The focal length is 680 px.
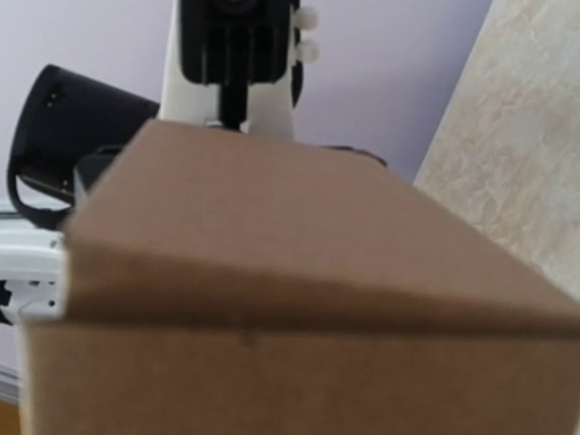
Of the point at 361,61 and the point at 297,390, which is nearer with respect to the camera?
the point at 297,390

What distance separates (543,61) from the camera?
0.523 meters

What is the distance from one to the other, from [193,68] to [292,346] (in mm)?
157

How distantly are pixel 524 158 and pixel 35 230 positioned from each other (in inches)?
14.07

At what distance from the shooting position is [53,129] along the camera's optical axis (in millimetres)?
284

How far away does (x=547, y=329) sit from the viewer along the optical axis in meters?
0.065

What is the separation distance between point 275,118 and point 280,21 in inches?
1.43

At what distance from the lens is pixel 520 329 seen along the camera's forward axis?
6.4 centimetres

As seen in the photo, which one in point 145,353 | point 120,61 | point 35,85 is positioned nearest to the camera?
point 145,353

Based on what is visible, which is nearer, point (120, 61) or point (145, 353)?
point (145, 353)

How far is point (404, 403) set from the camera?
0.209ft

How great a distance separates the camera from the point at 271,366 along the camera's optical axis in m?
0.062

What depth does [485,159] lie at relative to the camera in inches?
22.45

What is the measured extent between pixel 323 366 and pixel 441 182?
1.961 ft

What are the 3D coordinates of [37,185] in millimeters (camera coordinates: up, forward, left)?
(15, 296, 115)

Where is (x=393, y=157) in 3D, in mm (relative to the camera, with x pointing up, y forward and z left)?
(68, 763, -117)

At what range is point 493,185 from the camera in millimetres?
541

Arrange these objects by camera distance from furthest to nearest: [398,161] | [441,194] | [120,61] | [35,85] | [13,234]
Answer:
1. [398,161]
2. [120,61]
3. [441,194]
4. [13,234]
5. [35,85]

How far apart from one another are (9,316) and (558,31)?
494mm

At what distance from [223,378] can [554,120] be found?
0.474m

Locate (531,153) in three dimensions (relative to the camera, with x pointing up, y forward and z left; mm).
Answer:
(49, 499, -183)

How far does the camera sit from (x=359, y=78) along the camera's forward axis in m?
0.727

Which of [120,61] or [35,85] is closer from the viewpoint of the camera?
[35,85]
